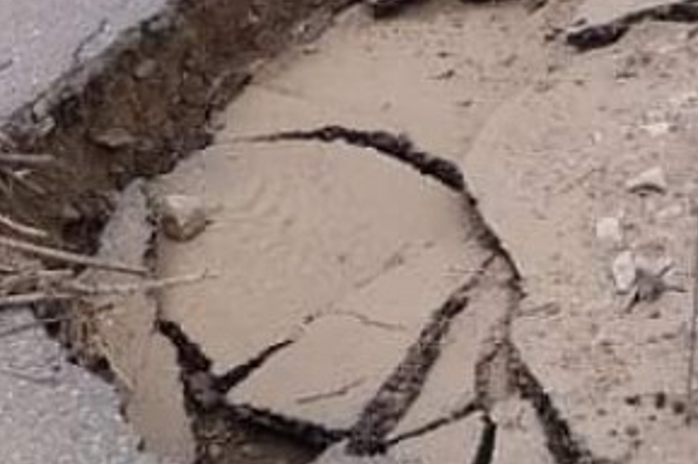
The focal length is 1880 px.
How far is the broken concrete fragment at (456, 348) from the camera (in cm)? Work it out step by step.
Edges: (500, 266), (409, 435)
Real size ≈ 36.7 cm
Apparent size = √((500 - 409)² + (435 - 266)²) = 192 px
Depth = focal length × real size / apparent size = 1880 × 36.7 / 192 = 359.4 cm
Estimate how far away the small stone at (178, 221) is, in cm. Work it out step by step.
Edges: (154, 219), (212, 219)
Real size ≈ 13.3 cm
Apparent size = 212 - 154 = 58 px
Depth = focal length × real size / apparent size = 1880 × 13.3 / 58 = 431.1 cm
